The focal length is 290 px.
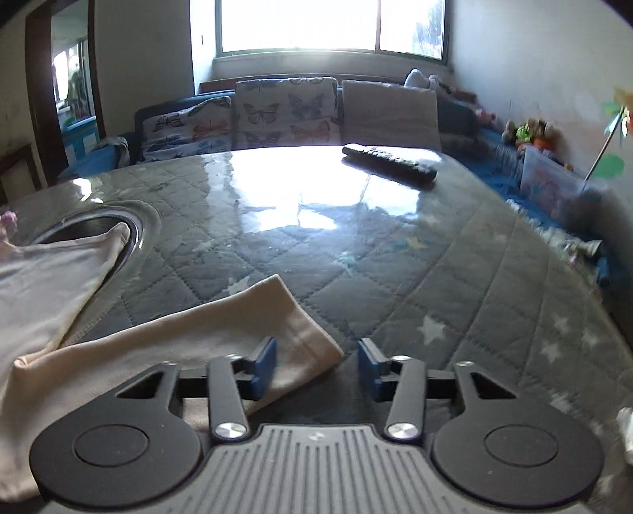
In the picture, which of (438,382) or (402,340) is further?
(402,340)

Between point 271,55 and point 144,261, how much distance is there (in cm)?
243.9

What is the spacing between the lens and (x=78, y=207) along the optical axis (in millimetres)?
360

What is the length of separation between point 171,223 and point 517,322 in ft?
1.15

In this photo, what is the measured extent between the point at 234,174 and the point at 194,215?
0.417 feet

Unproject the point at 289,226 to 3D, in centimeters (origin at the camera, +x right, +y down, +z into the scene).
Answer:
(-2.7, -4.7, 28.7)

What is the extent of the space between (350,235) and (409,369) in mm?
201

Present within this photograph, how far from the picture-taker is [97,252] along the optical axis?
256 mm

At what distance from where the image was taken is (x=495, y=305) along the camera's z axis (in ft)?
0.67

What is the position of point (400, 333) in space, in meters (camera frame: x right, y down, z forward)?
(0.055, 0.039, 0.185)

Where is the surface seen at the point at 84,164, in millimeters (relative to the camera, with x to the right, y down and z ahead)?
(-1227, -580, 1106)

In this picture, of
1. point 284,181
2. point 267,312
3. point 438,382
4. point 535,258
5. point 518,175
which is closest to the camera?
point 438,382

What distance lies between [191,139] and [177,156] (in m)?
0.15

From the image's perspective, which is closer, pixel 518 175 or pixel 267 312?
pixel 267 312

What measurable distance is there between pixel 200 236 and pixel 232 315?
0.14 metres

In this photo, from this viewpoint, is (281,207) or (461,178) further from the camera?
(461,178)

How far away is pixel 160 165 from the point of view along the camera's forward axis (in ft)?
1.54

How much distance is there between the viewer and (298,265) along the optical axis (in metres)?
0.24

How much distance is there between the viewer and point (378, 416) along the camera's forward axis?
14.0 centimetres

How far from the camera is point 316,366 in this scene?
6.22 inches

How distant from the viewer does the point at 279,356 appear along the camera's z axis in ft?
0.53

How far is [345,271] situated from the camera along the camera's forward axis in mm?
234

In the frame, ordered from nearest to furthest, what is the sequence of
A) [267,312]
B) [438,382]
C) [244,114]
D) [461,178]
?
1. [438,382]
2. [267,312]
3. [461,178]
4. [244,114]
